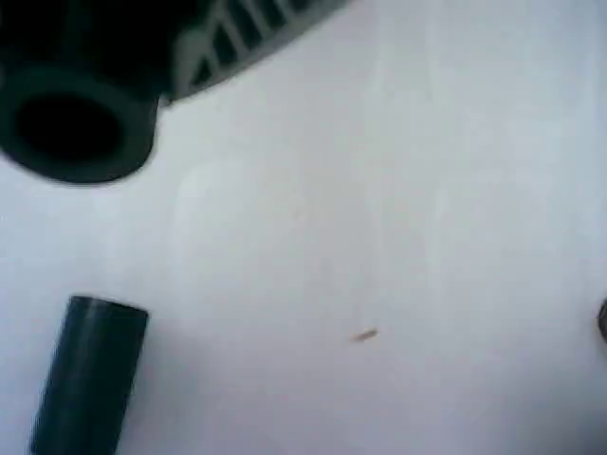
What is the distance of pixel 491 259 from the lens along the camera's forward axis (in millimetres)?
227

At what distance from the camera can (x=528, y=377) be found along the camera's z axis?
23.1cm

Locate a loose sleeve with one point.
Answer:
[91,374]

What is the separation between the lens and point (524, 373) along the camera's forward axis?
0.759 ft

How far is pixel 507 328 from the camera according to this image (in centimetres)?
22.9

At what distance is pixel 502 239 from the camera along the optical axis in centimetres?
22.5

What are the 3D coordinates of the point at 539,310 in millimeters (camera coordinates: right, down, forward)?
(119, 44, 227)

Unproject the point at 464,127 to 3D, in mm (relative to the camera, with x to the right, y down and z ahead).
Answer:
(78, -52, 221)

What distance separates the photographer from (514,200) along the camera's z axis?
22.3cm

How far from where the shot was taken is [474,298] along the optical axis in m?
0.229

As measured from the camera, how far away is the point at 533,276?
0.741 ft
